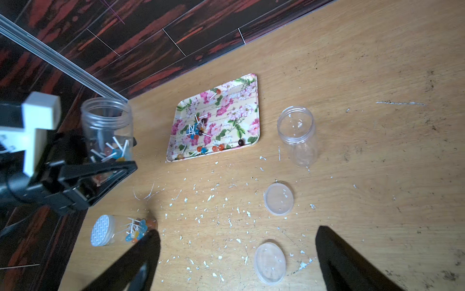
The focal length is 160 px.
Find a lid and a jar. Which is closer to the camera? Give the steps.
Lid: at (270, 261), depth ≈ 28.1 cm
Jar: at (296, 122), depth ≈ 23.9 cm
Depths: 23.9 < 28.1
Closer: jar
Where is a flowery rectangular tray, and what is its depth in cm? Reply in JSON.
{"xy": [228, 104], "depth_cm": 46.9}
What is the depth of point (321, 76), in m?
0.373
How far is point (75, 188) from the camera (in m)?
0.207
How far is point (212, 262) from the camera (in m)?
0.326
